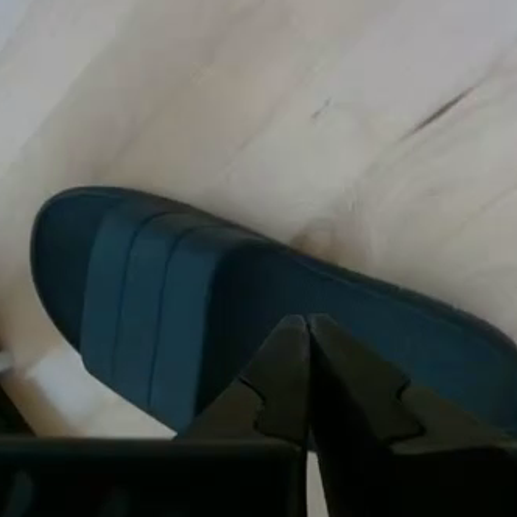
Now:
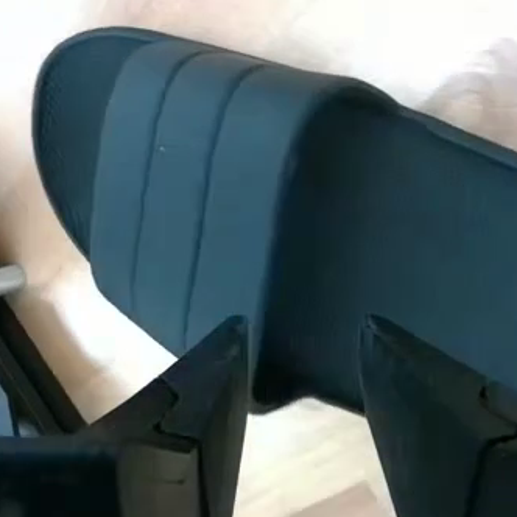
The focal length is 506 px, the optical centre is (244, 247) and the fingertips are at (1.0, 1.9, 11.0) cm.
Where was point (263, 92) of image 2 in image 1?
[196, 244]
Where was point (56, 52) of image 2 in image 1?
[50, 204]
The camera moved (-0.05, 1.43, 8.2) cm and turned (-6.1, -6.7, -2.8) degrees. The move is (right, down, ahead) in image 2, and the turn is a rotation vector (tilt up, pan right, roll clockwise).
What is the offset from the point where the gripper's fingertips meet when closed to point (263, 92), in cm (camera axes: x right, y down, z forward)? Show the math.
Match in image 1: (196, 244)
Lens distortion: small
With the camera's turn undone = (196, 244) rotated by (6.1, 6.7, 2.8) degrees = (257, 189)
Shift in y = 189 - 92 = 97 px
Pixels from centre = 189 - 247 = -58 px
Depth = (focal length · move down - pixels from centre · move ahead) / shift = (506 · 1.43 - (-58) · 8.2) / 97 = (723.58 - (-475.6)) / 97 = 1199.18 / 97 = 12.4 cm
Right of the camera = (x - centre x) · depth / focal length = (263 - 244) · 12.4 / 506 = 0.5 cm
Down from the camera = (y - centre y) · depth / focal length = (92 - 247) · 12.4 / 506 = -3.8 cm
Offset = (right, down, depth) - fingertips = (0.5, -3.8, 12.4) - (1.0, 1.9, 11.0) = (-0.5, -5.7, 1.4) cm
Between the fingers? no
